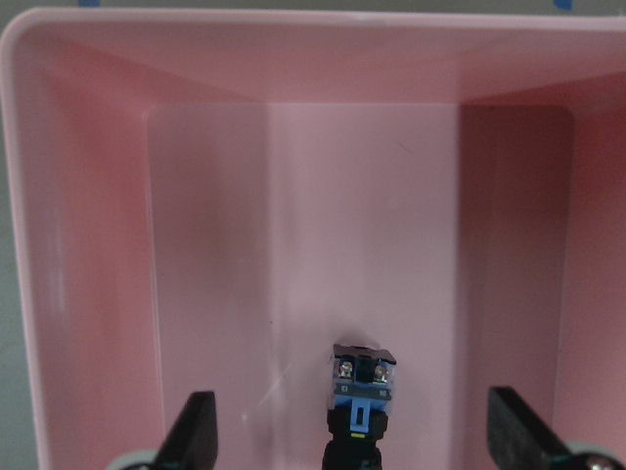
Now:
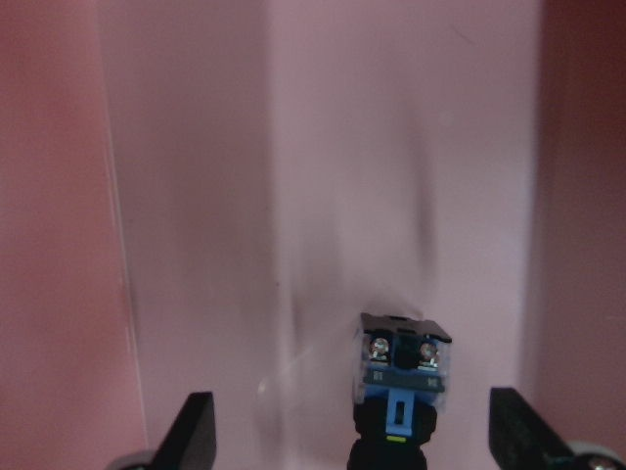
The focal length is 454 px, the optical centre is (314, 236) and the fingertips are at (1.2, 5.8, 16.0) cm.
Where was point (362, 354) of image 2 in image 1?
[333, 374]
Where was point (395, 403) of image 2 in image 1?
[357, 409]
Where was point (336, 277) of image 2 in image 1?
[316, 318]
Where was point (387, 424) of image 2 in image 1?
[351, 424]
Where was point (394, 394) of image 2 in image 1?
[356, 402]
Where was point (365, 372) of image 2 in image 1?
[335, 386]
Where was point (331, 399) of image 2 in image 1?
[309, 412]
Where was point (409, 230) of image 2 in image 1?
[369, 283]
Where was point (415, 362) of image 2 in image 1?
[370, 379]
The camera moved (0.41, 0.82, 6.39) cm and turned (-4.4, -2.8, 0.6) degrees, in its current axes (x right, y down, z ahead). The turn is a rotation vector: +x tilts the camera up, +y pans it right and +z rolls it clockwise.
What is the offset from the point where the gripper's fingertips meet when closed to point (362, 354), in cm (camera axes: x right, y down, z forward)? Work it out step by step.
Match in image 1: (333, 374)
Lens distortion: small
Without the rotation = (333, 374) rotated by (4.4, 2.8, -0.6) degrees = (356, 337)
Disparity in y = 337 - 354 = -17 px
Pixels from centre = 337 - 236 = 101 px
Depth = (focal length * move down - pixels from centre * move ahead) / disparity = (454 * 0.82 - 101 * 6.39) / (-17) = (372.28 - 645.39) / (-17) = -273.11 / (-17) = 16.1 cm
Right of the camera = (x - centre x) * depth / focal length = (362 - 314) * 16.1 / 454 = 1.7 cm
Down from the camera = (y - centre y) * depth / focal length = (354 - 236) * 16.1 / 454 = 4.2 cm
From the fingertips = (right, down, depth) - fingertips = (1.7, 4.2, 16.1) - (1.2, 5.8, 16.0) = (0.5, -1.6, 0.1) cm
If I closed now, would that point be between the fingertips? maybe
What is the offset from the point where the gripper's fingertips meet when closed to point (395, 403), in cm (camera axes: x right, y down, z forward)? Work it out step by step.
Match in image 1: (357, 409)
Lens distortion: small
Without the rotation = (357, 409) rotated by (4.4, 2.8, -0.6) degrees = (380, 370)
Disparity in y = 370 - 403 = -33 px
Pixels from centre = 370 - 236 = 134 px
Depth = (focal length * move down - pixels from centre * move ahead) / disparity = (454 * 0.82 - 134 * 6.39) / (-33) = (372.28 - 856.26) / (-33) = -483.98 / (-33) = 14.7 cm
Right of the camera = (x - centre x) * depth / focal length = (395 - 314) * 14.7 / 454 = 2.6 cm
Down from the camera = (y - centre y) * depth / focal length = (403 - 236) * 14.7 / 454 = 5.4 cm
From the fingertips = (right, down, depth) - fingertips = (2.6, 5.4, 14.7) - (1.2, 5.8, 16.0) = (1.4, -0.4, -1.3) cm
If I closed now, would that point be between the fingertips? yes
